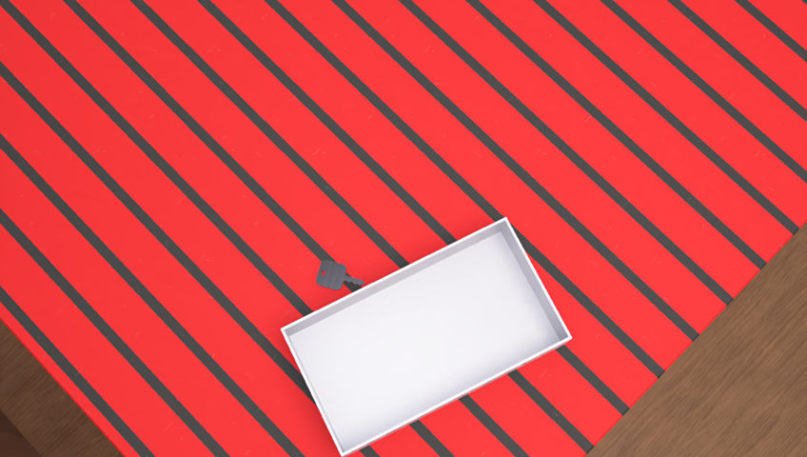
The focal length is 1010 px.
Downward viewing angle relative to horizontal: 76°
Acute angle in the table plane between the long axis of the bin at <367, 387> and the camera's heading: 64°
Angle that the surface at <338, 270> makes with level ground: 0°
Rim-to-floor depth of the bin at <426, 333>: 1.9 in
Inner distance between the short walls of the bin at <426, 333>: 9.4 in
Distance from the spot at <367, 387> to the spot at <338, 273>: 4.6 in
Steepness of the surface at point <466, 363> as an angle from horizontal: 0°
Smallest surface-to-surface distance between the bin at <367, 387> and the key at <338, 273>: 0.4 in
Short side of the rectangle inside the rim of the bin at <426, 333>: 5.1 in
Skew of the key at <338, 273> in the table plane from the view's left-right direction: 15°
